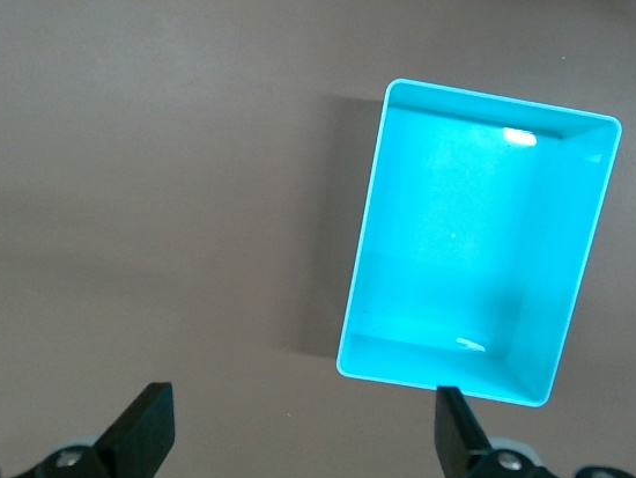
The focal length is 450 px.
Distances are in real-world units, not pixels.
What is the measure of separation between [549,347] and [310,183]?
33.7 centimetres

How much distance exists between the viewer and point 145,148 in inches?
22.21

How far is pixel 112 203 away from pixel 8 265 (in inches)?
6.59

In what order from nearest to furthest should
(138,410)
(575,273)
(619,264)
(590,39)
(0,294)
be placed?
(138,410)
(575,273)
(590,39)
(619,264)
(0,294)

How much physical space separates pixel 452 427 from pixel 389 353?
44.3 cm

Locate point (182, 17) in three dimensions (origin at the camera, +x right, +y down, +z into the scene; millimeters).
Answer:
(-161, -263, 533)

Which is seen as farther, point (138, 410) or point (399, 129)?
point (399, 129)

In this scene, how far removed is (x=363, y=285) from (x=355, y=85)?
25.0 centimetres

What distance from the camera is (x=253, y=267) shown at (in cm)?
58.4

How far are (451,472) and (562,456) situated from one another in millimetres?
616

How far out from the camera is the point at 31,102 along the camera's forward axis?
562 mm

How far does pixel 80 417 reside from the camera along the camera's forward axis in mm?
637

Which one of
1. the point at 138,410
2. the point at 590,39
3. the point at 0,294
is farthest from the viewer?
the point at 0,294

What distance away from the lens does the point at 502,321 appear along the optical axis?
0.577 meters

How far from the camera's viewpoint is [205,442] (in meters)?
0.634

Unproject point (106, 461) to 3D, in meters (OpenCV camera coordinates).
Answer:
(-0.053, 0.056, 0.115)

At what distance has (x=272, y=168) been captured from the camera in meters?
0.560

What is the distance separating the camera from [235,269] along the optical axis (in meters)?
0.586

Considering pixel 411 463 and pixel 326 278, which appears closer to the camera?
pixel 326 278

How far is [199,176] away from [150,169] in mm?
62

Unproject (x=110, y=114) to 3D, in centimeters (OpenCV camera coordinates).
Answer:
(-25.6, -15.4, 55.9)

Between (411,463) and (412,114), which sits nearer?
(412,114)

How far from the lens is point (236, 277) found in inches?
23.14
